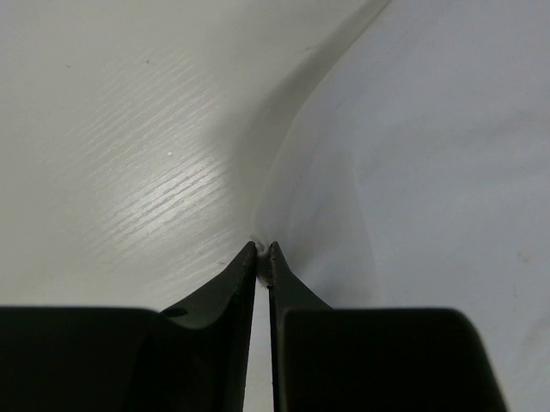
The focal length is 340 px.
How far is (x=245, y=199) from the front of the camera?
7.03 inches

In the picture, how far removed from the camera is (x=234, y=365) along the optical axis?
0.08 metres

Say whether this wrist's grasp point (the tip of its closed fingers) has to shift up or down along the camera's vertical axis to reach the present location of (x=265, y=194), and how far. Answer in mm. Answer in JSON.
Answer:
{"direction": "up", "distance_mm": 24}

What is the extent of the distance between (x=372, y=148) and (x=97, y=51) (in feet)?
0.46

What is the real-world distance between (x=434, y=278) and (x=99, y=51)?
0.21m

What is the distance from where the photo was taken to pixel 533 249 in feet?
0.63

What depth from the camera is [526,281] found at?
19.7cm

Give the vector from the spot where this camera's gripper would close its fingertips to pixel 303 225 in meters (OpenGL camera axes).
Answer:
(0.022, 0.008, -0.034)

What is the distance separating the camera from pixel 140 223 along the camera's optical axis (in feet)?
0.59

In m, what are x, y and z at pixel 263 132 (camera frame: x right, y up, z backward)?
(-0.006, 0.038, -0.169)

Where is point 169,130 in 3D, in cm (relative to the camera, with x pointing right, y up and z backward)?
(-5.2, 3.9, -16.7)

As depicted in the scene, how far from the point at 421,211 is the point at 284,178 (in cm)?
7.9

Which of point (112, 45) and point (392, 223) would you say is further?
point (392, 223)

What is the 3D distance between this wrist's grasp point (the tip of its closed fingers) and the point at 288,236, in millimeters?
37

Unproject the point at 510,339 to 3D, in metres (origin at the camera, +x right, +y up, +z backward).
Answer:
(0.145, -0.081, -0.207)

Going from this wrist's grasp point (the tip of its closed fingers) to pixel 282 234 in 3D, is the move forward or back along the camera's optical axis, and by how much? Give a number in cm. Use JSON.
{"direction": "forward", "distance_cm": 3.4}

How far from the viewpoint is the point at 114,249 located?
7.22 inches

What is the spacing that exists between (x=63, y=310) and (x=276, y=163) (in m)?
0.14

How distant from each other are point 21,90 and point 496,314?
286 millimetres

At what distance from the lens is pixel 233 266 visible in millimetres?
112

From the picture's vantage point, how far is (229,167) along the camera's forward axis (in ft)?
0.57

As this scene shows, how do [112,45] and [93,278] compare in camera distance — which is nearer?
[112,45]

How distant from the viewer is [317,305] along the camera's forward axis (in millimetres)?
81

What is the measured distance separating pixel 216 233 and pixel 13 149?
10.9 centimetres

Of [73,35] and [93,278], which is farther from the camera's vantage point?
[93,278]
